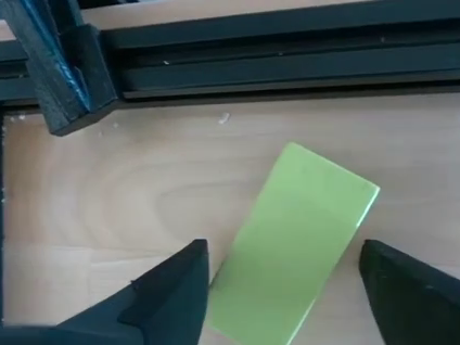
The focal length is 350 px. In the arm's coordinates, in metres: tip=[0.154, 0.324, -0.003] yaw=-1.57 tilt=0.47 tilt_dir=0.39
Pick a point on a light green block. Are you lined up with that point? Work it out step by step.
Light green block: at (316, 199)
Going straight down, the gripper lands at: (283, 259)
Error right in the image ≈ 0.011 m
Error up in the image ≈ 0.017 m
Image right, in the arm's axes = (cos(yaw), sin(yaw)) = (cos(-1.57), sin(-1.57)) = (0.001, -1.000)
Image up, in the arm's axes = (-sin(yaw), cos(yaw)) = (1.000, 0.001)
Move = error right × image right + error up × image up = 0.011 × (0.001, -1.000) + 0.017 × (1.000, 0.001) = (0.017, -0.011) m
Target = tip + move = (0.154, 0.324) + (0.017, -0.011) = (0.171, 0.313) m
Distance to move = √(0.017² + (-0.011)²) = 0.02025 m
Lined up (within 0.02 m)? 0.02025 ≥ 0.02, so no
